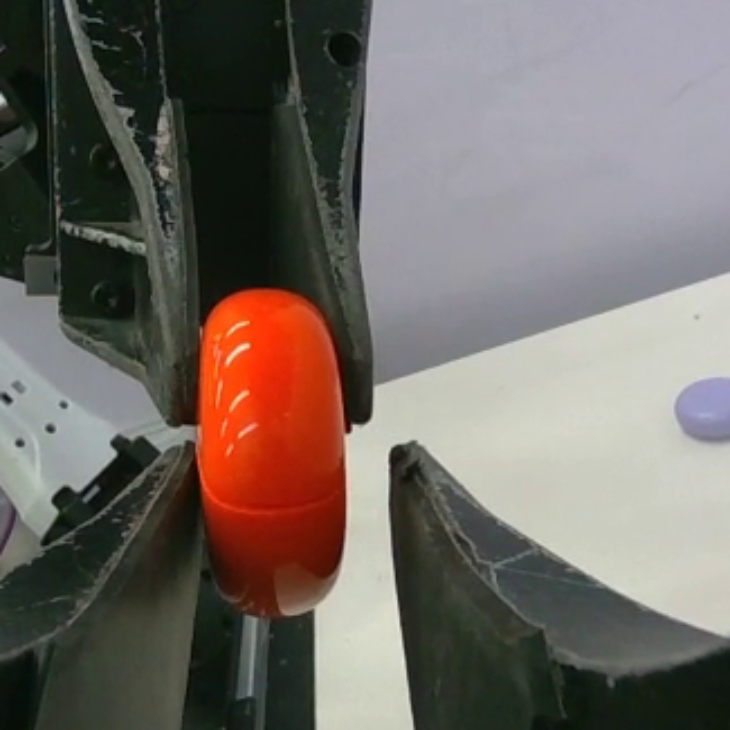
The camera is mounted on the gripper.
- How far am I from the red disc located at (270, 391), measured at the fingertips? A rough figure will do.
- roughly 3cm
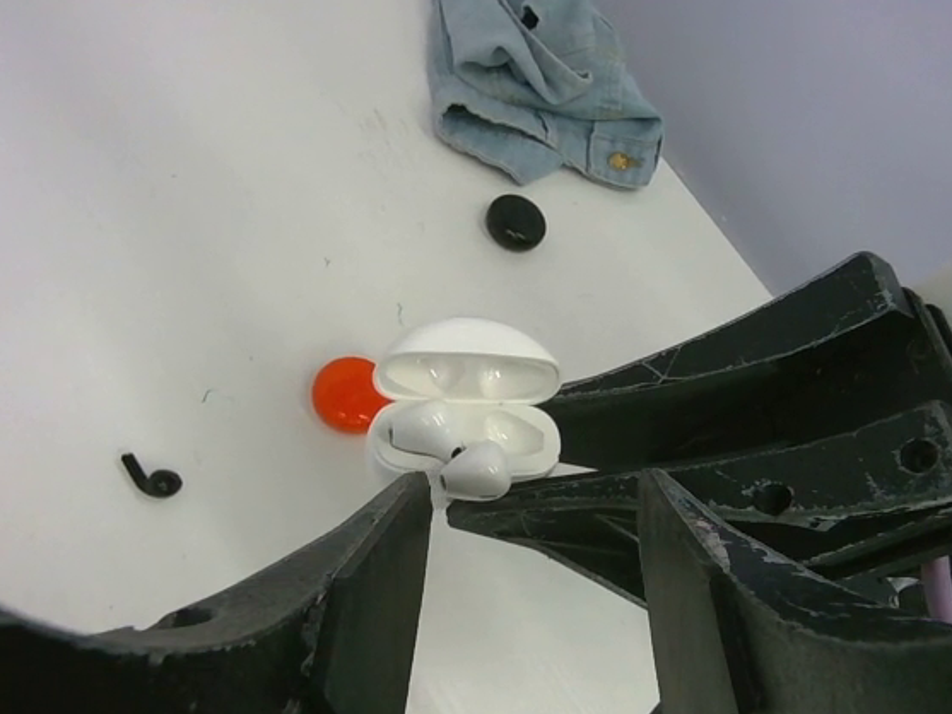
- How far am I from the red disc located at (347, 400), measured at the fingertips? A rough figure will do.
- roughly 27cm
